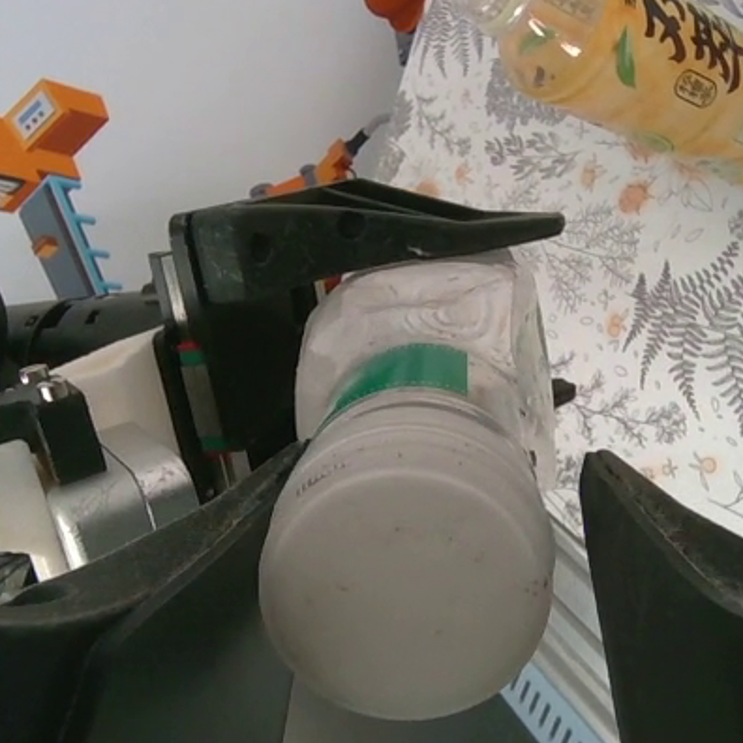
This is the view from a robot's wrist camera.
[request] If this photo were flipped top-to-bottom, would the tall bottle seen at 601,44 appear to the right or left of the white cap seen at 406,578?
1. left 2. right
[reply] 2. right
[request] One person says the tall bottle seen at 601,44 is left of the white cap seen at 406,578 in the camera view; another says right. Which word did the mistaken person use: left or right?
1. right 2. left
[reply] 2. left
